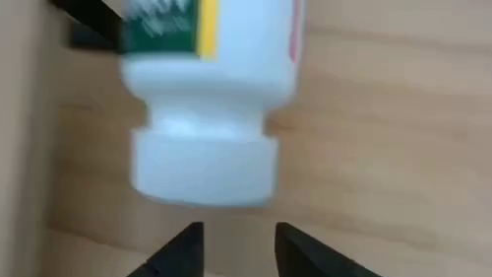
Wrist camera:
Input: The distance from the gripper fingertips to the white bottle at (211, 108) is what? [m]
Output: That's about 0.046 m.
